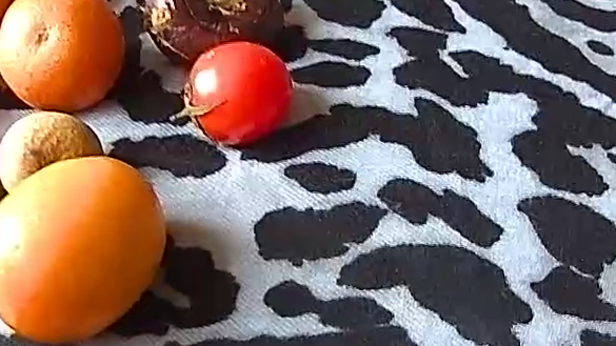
[request] Depth comparison between the orange at (72,243) and the cherry tomato at (236,86): which is farther?
[reply] cherry tomato
[request] How wide does the cherry tomato at (236,86) measure (centimetres)? Digits only.
[reply] 2.7
